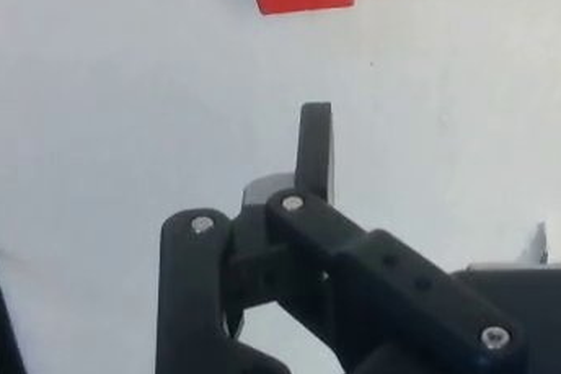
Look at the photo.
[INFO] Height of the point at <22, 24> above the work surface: 0.0 inches
